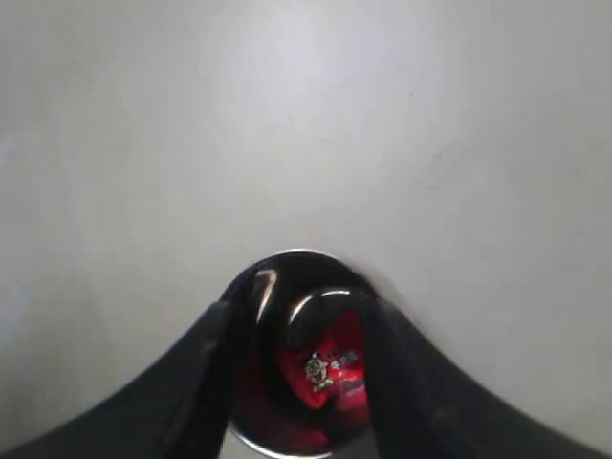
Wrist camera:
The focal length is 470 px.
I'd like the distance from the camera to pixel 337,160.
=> Approximately 248 millimetres.
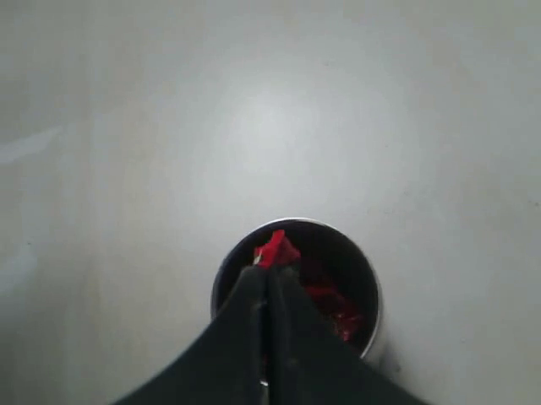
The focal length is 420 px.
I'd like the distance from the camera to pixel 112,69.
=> Approximately 374 millimetres.
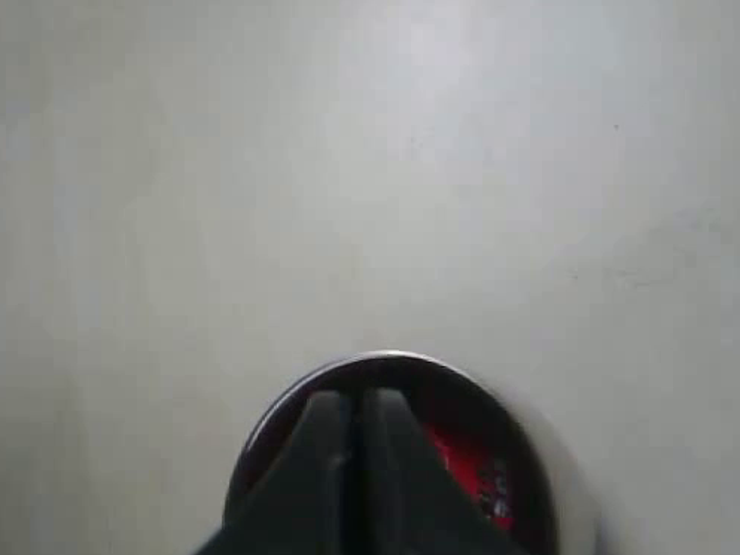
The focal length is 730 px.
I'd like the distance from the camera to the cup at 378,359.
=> Approximately 156 millimetres.
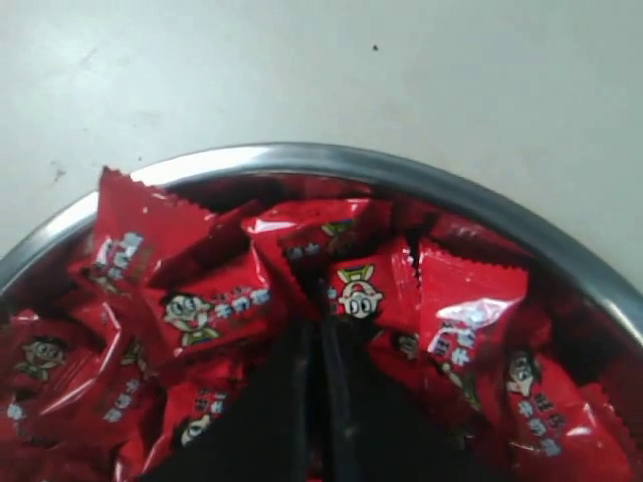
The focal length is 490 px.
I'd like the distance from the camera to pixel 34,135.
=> Approximately 189 millimetres.
